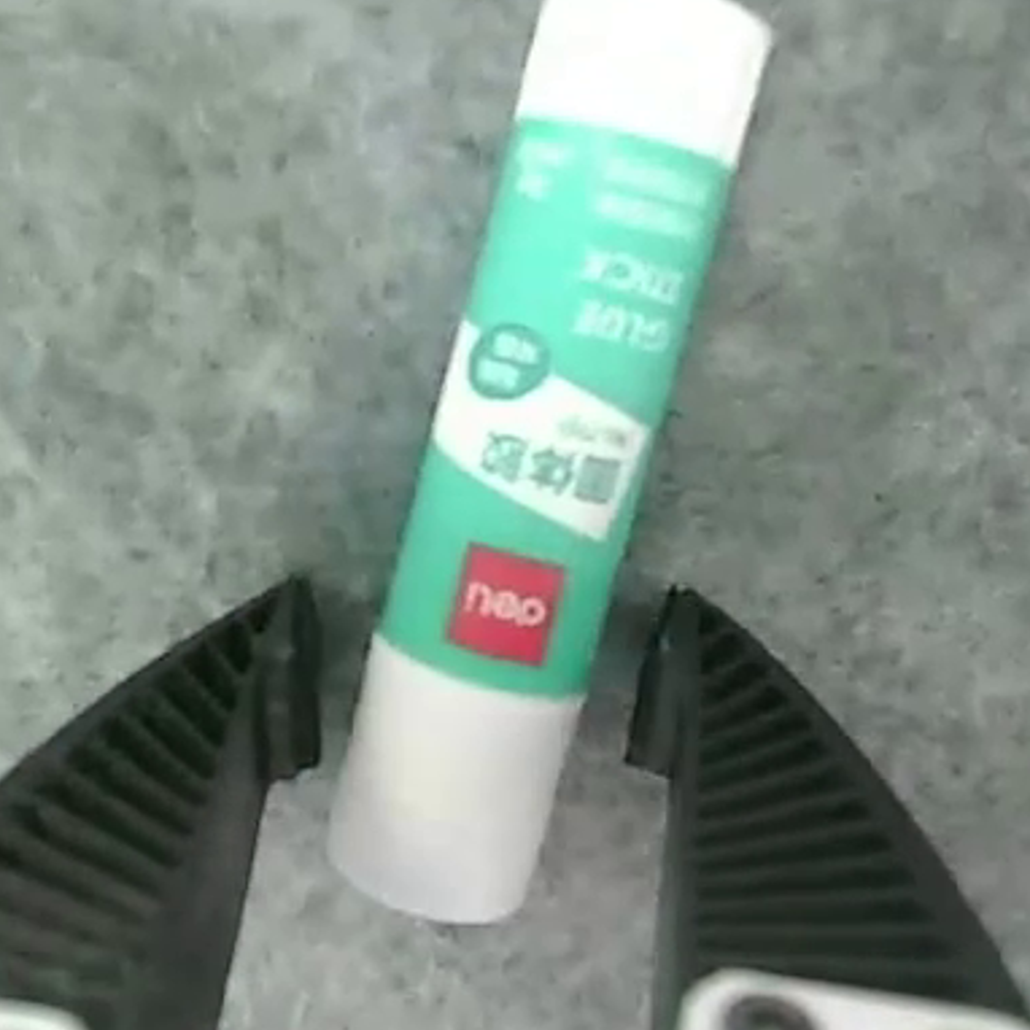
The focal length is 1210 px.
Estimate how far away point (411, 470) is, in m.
0.12
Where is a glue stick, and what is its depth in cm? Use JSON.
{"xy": [546, 435], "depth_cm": 10.6}
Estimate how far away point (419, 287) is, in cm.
11.9
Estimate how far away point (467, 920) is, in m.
0.12
